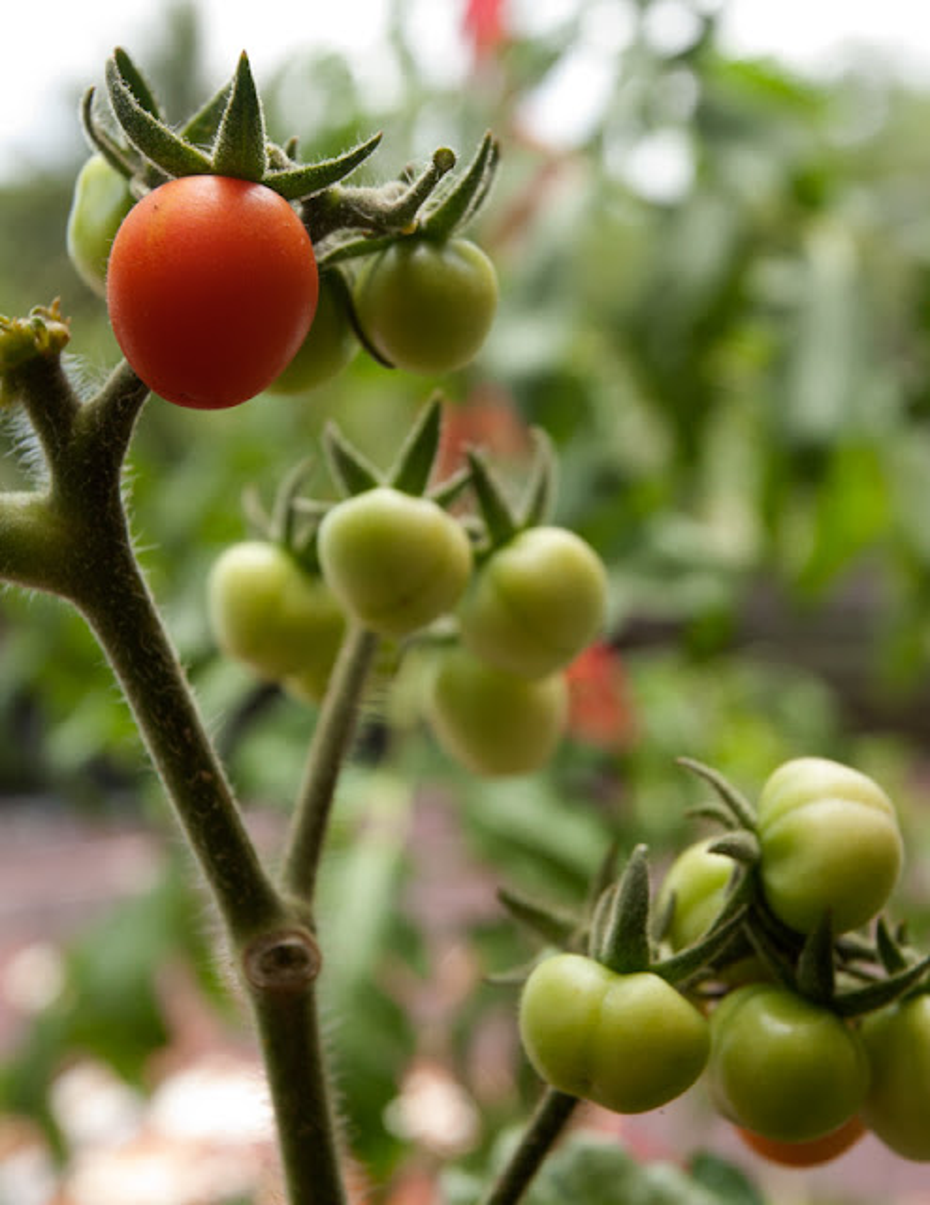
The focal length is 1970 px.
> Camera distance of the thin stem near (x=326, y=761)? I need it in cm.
24.5 centimetres
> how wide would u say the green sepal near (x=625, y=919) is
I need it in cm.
0.6 centimetres
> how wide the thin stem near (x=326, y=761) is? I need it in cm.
0.4 centimetres
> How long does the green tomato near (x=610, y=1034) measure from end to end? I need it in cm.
2.0 centimetres
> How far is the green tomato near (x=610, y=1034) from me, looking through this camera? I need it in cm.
20.6 centimetres
